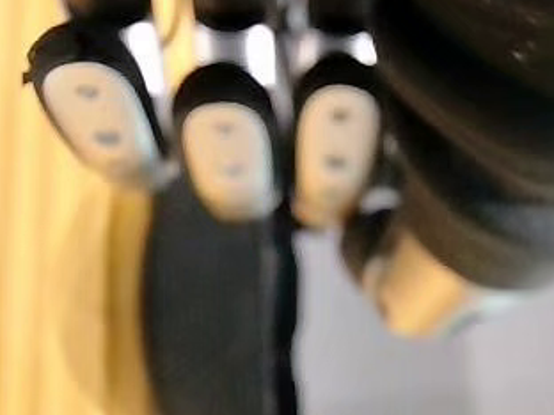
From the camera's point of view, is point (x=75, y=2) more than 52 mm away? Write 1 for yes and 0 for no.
1

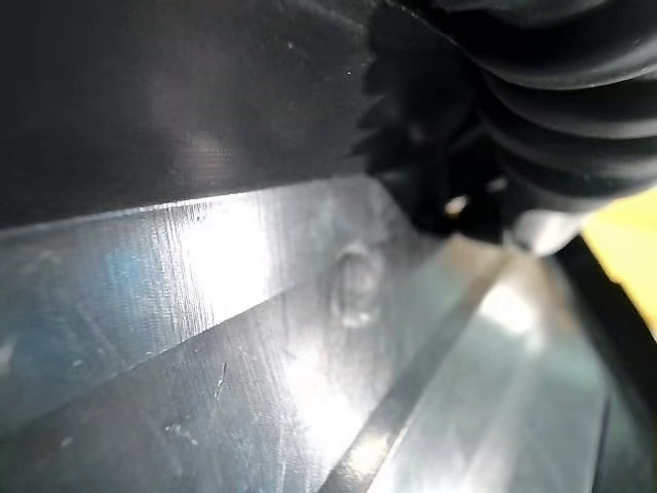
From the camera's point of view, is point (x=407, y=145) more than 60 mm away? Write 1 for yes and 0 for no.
1

